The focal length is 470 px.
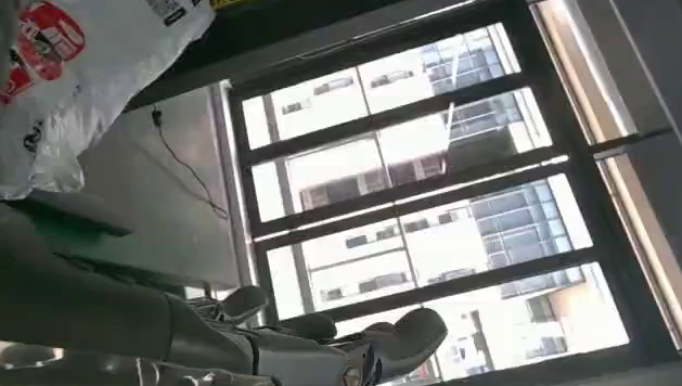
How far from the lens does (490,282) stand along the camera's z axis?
2.635 m

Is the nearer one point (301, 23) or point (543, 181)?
point (301, 23)

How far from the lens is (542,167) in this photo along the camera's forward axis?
2.695 meters

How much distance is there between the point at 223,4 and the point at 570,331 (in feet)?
8.391

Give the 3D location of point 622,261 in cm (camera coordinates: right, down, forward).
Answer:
(147.3, 36.2, 249.1)

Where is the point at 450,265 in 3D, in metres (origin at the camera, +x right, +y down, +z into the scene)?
(0.629, 0.418, 2.727)

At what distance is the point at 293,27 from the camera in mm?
503

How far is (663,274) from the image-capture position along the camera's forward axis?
2439 millimetres

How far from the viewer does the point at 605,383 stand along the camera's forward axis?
7.766ft

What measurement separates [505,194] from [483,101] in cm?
58.7

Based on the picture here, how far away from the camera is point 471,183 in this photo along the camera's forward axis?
9.061 ft

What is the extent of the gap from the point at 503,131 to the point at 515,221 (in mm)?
540

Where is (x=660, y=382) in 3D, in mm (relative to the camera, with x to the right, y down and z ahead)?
(1563, 928, 2315)

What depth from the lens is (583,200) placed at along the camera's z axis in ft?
8.550

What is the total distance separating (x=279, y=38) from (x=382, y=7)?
4.43 inches

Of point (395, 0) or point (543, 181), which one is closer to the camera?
point (395, 0)

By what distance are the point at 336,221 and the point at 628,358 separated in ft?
5.578

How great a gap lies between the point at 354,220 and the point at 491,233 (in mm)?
809

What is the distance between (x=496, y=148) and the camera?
2.808 metres

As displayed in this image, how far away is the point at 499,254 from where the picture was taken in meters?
2.679
